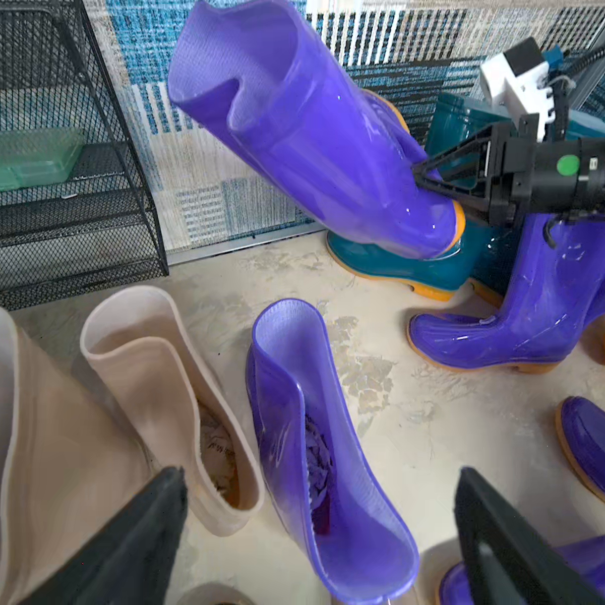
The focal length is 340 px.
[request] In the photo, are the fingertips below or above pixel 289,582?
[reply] above
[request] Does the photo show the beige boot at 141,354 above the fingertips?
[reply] yes
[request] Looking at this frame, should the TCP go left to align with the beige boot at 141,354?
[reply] yes
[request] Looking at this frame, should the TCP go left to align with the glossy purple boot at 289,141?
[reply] yes
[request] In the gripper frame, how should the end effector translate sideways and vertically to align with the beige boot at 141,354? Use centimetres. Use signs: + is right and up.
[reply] -11.5, -4.2
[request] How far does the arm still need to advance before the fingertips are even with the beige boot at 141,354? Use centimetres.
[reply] 11.4
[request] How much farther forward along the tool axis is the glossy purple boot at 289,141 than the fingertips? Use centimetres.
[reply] 17.5
